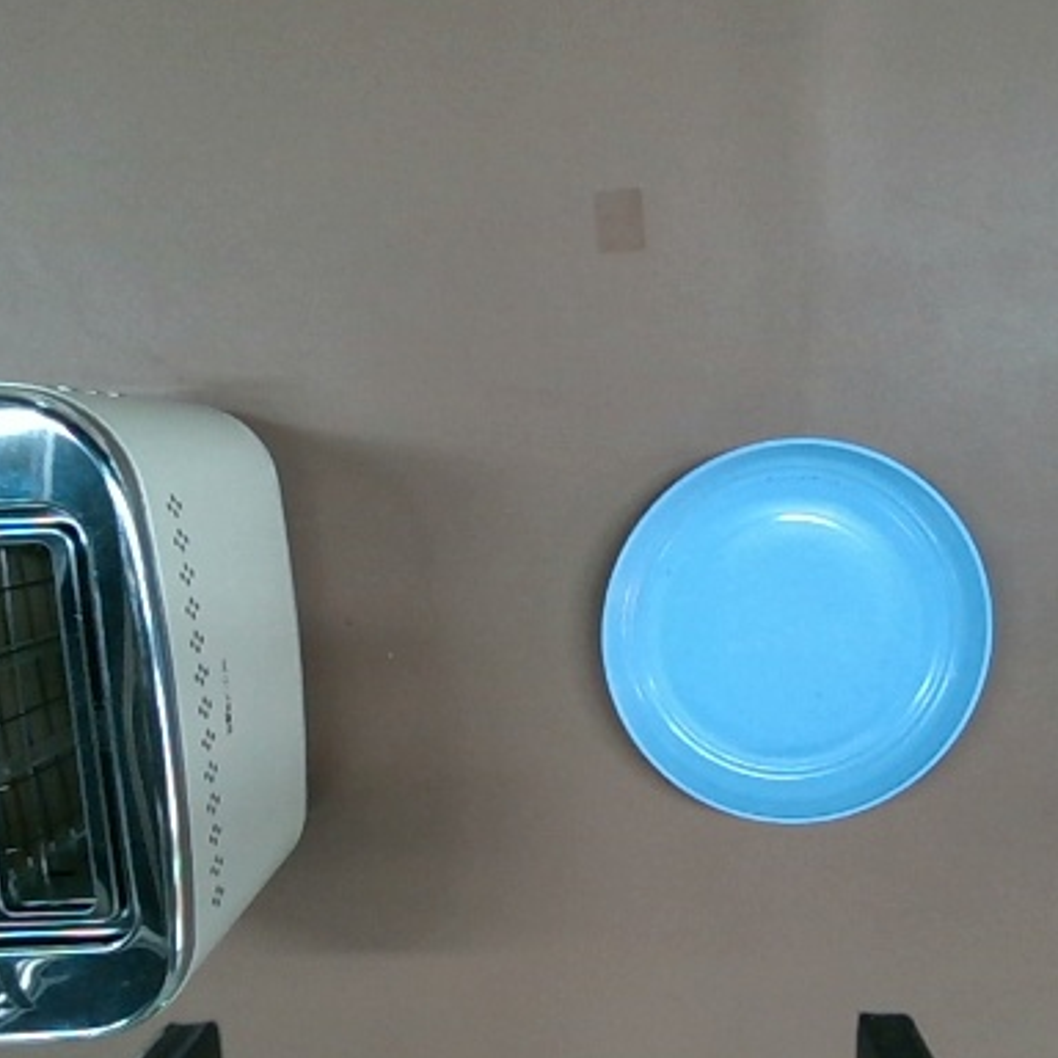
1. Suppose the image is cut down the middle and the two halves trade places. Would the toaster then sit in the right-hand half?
yes
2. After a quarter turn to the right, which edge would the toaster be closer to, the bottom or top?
top
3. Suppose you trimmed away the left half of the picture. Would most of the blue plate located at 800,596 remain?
yes
